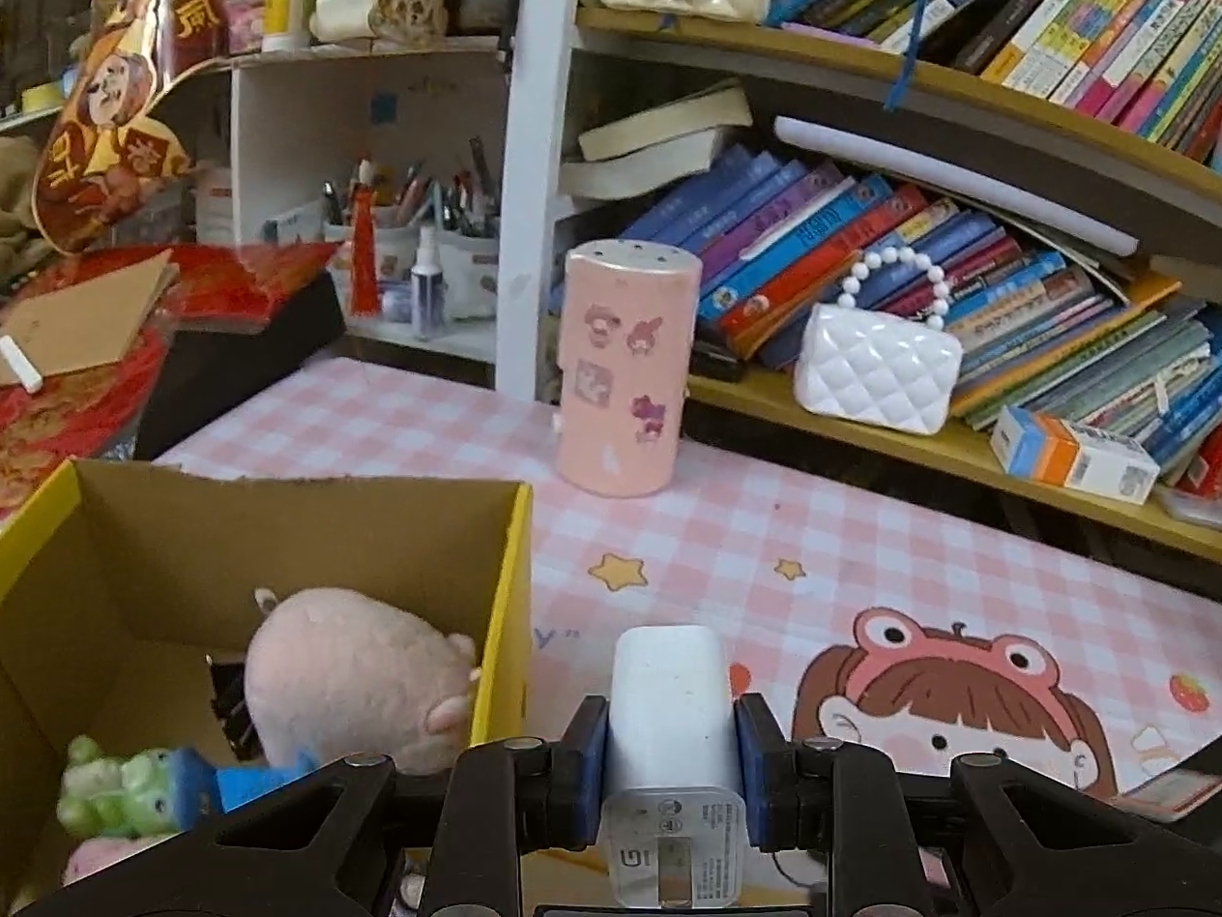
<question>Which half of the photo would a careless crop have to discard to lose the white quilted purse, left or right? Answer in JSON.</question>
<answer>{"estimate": "right"}</answer>
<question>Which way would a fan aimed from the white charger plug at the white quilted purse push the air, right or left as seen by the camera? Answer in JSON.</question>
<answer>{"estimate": "right"}</answer>
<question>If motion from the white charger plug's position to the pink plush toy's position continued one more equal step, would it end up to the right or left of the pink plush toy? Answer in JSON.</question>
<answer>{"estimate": "left"}</answer>
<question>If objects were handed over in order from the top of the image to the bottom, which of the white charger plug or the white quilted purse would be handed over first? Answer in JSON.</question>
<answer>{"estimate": "the white quilted purse"}</answer>
